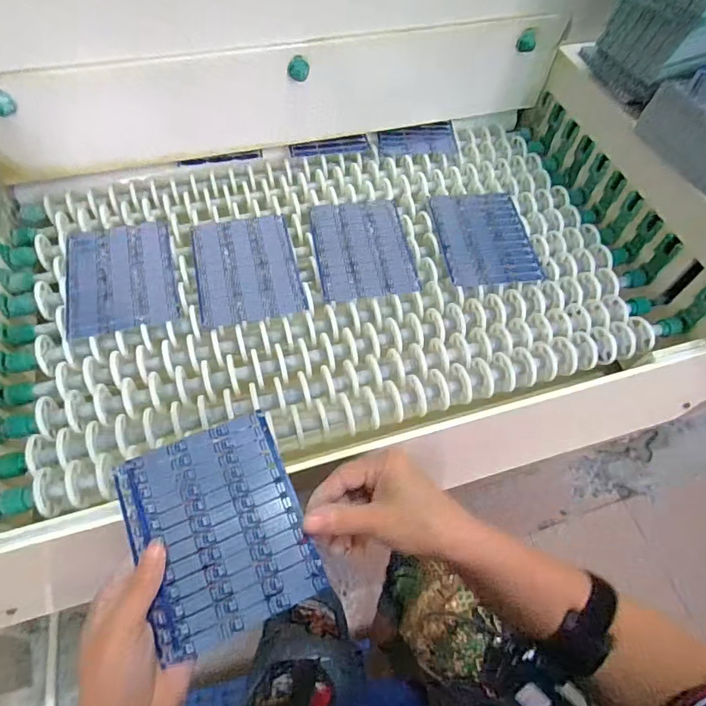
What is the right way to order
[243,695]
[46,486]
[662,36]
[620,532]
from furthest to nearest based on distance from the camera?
[620,532] > [243,695] > [662,36] > [46,486]

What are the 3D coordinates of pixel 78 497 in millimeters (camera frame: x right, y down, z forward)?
(-234, 123, 406)

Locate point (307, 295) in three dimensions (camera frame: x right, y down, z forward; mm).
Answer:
(-49, -62, 510)

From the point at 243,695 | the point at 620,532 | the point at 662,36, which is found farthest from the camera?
the point at 620,532

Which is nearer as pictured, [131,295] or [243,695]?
[131,295]

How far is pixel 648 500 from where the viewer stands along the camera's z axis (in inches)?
55.16

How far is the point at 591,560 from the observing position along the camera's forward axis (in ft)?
4.316

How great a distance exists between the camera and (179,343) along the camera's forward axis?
0.486 meters

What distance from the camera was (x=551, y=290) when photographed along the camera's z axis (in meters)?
0.545

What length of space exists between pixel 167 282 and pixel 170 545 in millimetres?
277

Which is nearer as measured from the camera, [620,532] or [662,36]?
[662,36]

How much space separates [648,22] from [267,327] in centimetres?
49.7

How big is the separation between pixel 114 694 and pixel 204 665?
18.53 inches

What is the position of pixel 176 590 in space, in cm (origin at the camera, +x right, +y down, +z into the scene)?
(-12.2, 16.4, 32.8)

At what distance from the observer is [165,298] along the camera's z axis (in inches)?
19.45

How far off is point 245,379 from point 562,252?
404 millimetres

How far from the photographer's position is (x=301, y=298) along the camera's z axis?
0.506 metres

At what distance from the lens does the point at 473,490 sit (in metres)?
1.401

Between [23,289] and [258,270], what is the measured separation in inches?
10.32

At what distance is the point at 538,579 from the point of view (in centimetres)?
34.4

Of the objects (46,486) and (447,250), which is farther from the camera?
(447,250)

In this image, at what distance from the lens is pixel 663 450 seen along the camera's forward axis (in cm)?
145.5

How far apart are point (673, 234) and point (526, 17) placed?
309mm
